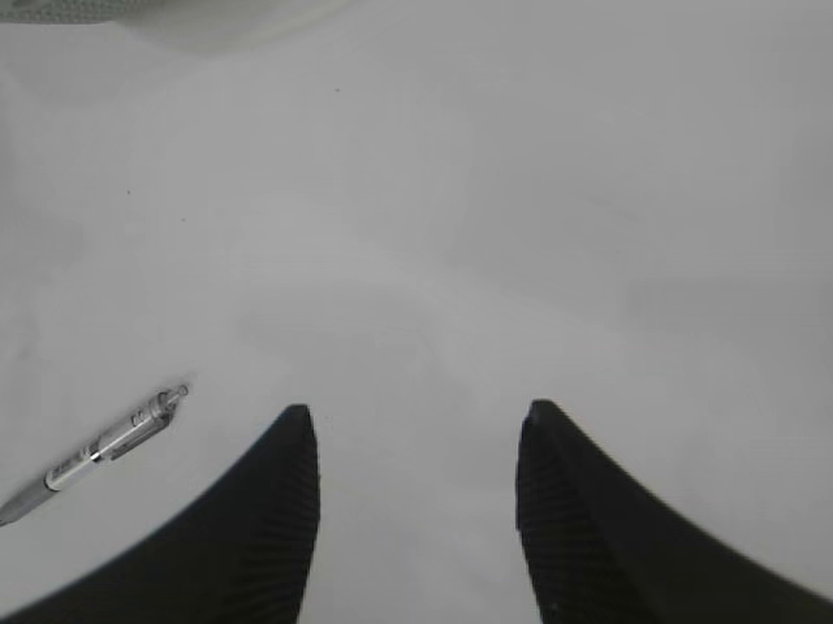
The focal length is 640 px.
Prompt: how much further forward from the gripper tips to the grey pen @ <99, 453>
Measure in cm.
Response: 16.9 centimetres

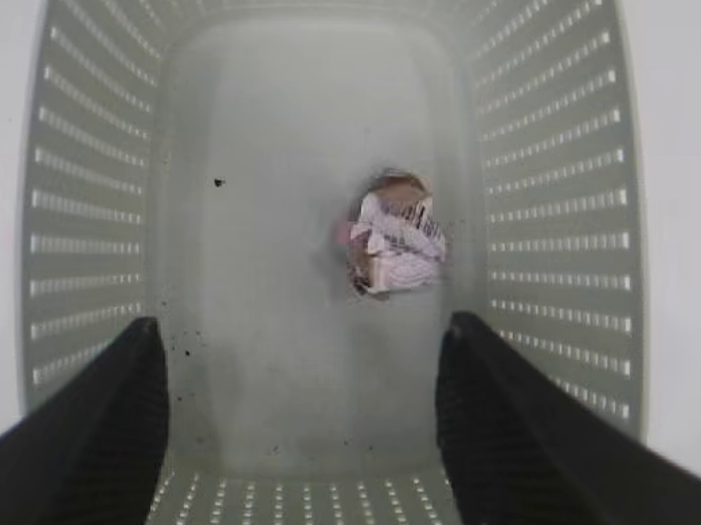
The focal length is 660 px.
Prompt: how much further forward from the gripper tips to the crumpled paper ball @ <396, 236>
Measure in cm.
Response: 10.9 centimetres

